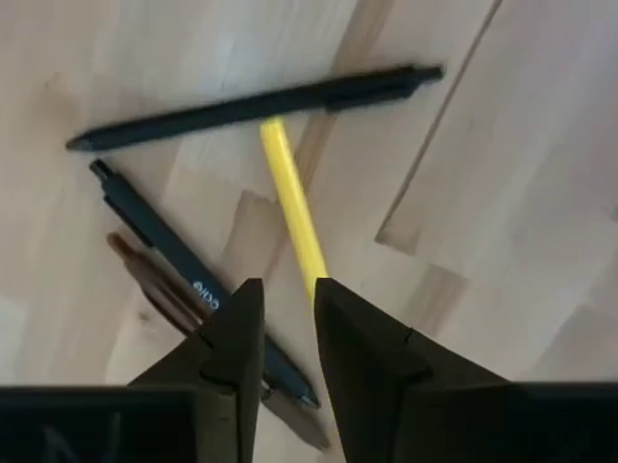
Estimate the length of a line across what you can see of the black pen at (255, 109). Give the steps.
Real size ≈ 14.2 cm
Endpoints: (66, 146), (441, 74)
Apparent size = √((441 − 66)² + (146 − 74)²) = 382 px
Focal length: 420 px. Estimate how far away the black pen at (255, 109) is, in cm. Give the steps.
Distance from the camera = focal length × real size ÷ apparent size = 420 × 14.2 ÷ 382 = 15.6 cm
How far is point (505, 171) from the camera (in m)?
0.16
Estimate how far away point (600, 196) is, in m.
0.16
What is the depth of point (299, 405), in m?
0.19
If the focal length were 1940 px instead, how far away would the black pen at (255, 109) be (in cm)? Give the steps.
Distance from the camera = focal length × real size ÷ apparent size = 1940 × 14.2 ÷ 382 = 72.1 cm
